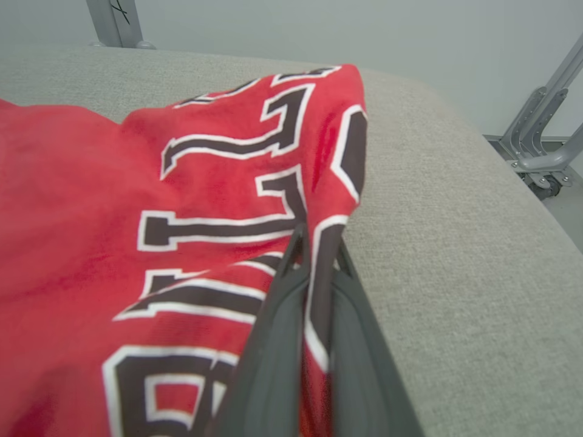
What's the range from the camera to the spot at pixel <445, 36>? Roughly 0.611 m from the viewpoint.
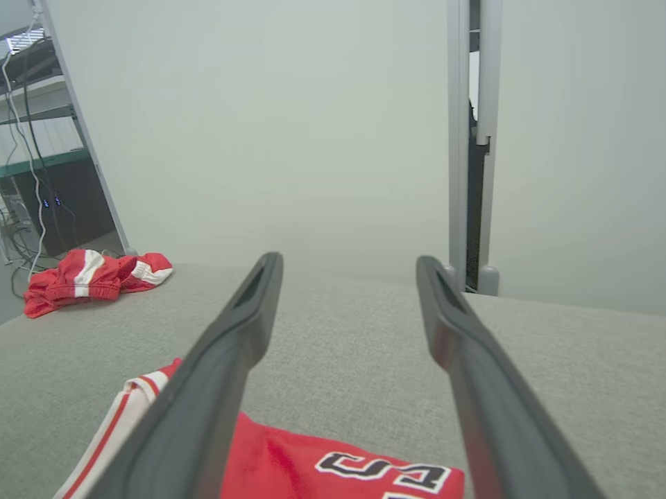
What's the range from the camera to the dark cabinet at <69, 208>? Roughly 2.018 m from the viewpoint.
